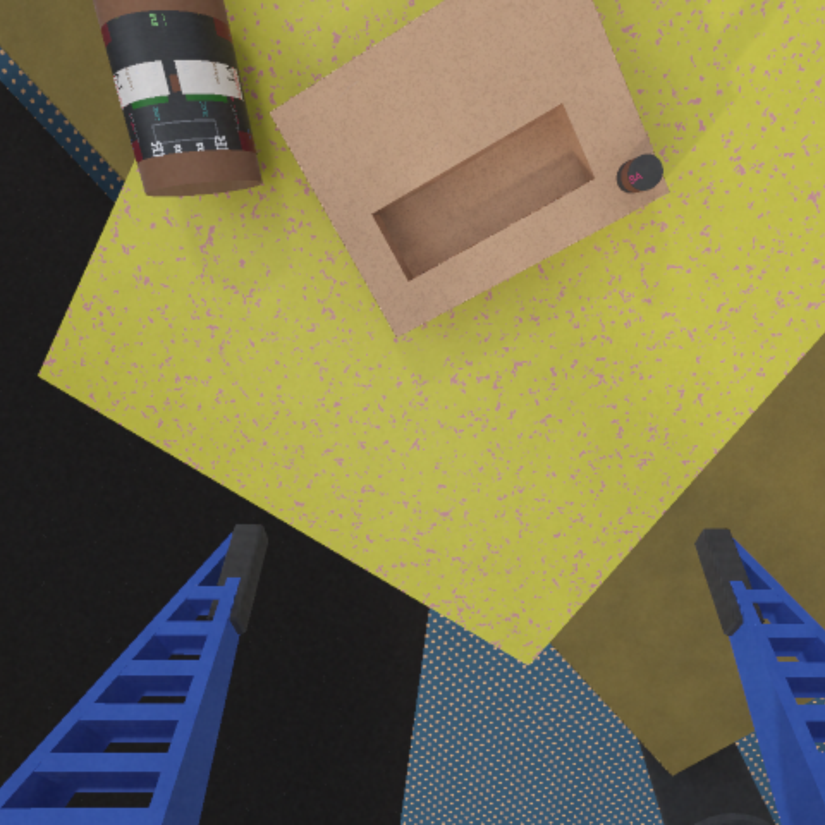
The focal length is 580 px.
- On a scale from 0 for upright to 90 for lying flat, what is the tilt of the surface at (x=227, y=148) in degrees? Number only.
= 36
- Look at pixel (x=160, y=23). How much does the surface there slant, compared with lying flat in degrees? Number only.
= 20
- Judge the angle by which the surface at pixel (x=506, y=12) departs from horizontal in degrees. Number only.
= 0
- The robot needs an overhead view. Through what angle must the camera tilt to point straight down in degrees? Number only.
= 19
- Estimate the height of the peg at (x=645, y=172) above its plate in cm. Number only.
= 2.8
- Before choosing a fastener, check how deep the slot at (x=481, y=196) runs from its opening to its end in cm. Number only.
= 2.7
